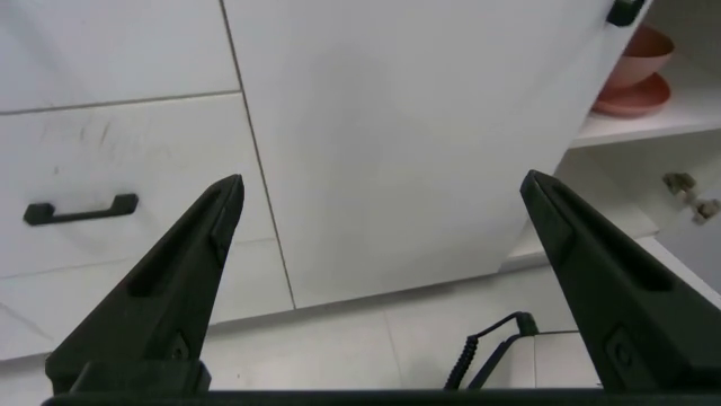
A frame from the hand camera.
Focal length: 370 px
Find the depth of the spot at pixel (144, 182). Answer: roughly 38.2 centimeters
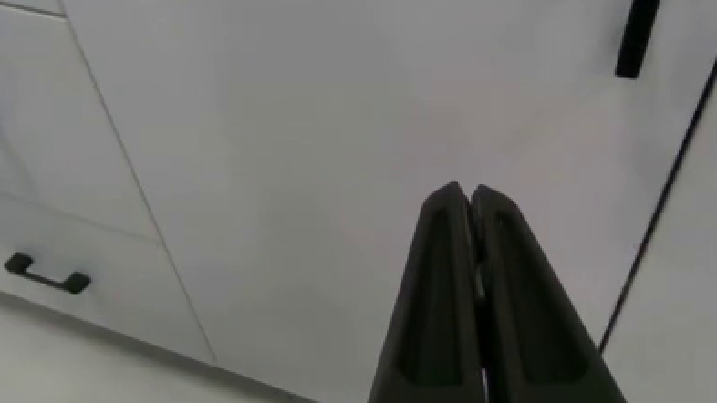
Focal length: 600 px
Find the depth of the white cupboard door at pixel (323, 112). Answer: roughly 37.9 centimeters
